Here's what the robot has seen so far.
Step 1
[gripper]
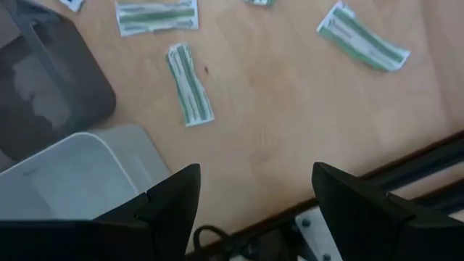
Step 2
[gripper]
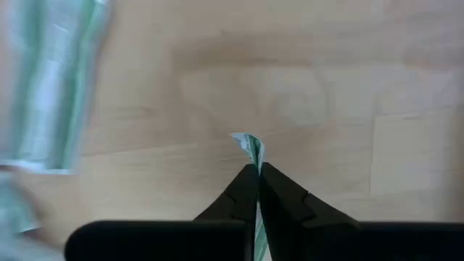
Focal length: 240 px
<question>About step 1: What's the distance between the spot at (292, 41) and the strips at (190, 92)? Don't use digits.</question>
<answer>Twelve centimetres.</answer>
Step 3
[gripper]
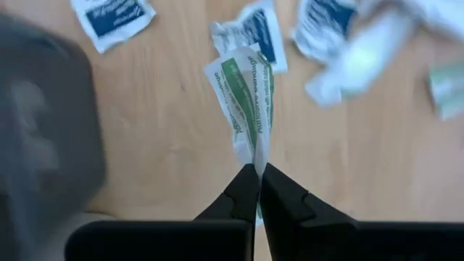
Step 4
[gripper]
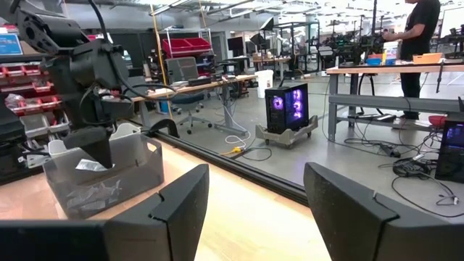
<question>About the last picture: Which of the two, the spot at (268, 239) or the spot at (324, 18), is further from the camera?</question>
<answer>The spot at (324, 18).</answer>
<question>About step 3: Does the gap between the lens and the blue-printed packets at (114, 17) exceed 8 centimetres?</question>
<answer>Yes.</answer>
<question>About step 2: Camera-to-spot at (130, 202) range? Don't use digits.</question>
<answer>Thirteen centimetres.</answer>
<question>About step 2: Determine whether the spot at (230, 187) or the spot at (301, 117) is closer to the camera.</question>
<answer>The spot at (230, 187).</answer>
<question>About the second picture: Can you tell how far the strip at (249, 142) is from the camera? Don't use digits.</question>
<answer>Twelve centimetres.</answer>
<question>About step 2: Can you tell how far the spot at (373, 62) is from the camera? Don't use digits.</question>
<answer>Ten centimetres.</answer>
